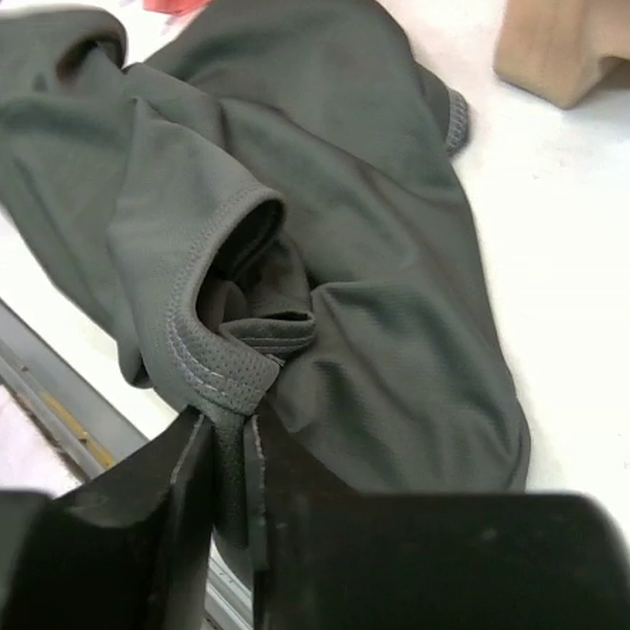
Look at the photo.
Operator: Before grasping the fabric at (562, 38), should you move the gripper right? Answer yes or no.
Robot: yes
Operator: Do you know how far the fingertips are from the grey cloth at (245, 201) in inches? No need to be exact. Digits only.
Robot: 2
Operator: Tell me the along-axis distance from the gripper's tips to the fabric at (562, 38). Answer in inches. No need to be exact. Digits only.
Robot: 6
